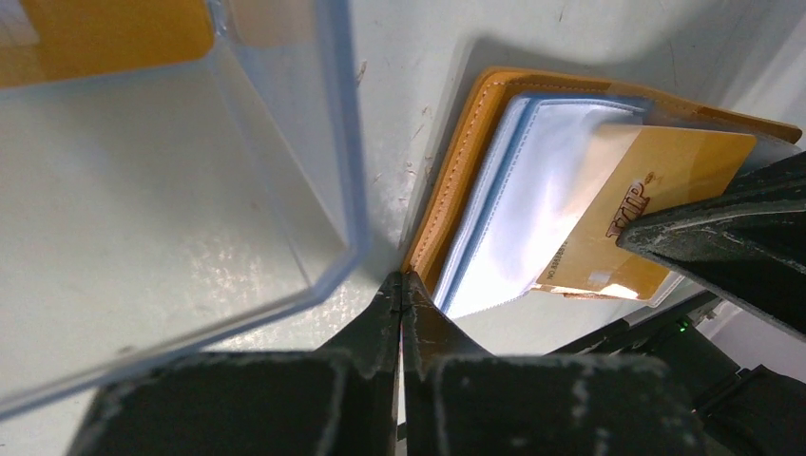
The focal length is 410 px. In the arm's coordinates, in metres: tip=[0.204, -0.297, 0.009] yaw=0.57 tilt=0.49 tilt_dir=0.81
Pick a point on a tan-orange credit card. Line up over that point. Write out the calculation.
Tan-orange credit card: pixel (679, 165)
Spot straight below the gripper: (399, 277)
Gap right in the picture: about 0.101 m
Gap up in the picture: about 0.031 m
Picture right, in the arm's axes = (cos(yaw), sin(yaw)) = (cos(0.57), sin(0.57)) = (0.842, 0.540)
Picture up, in the arm's axes = (-sin(yaw), cos(yaw)) = (-0.540, 0.842)
Move = gap right * picture right + gap up * picture up = 0.101 * (0.842, 0.540) + 0.031 * (-0.540, 0.842) = (0.068, 0.081) m
Target = tip + move = (0.204, -0.297) + (0.068, 0.081) = (0.272, -0.216) m
Length of the move = sqrt(0.068^2 + 0.081^2) = 0.106 m
Lined up to begin with (within 0.02 m)? 0.106 >= 0.02, so no
